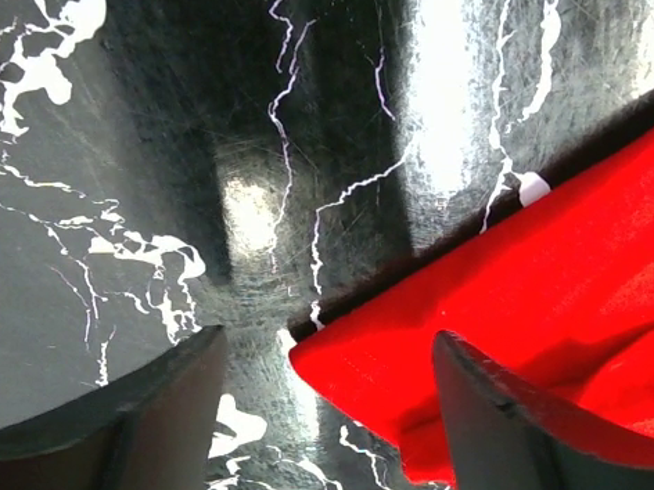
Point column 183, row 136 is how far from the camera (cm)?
13.2
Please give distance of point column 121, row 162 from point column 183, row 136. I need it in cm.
1.8
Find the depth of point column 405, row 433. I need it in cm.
18.5
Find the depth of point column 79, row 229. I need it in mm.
145
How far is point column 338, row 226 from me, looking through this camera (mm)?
150
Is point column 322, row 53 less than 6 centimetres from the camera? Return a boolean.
false
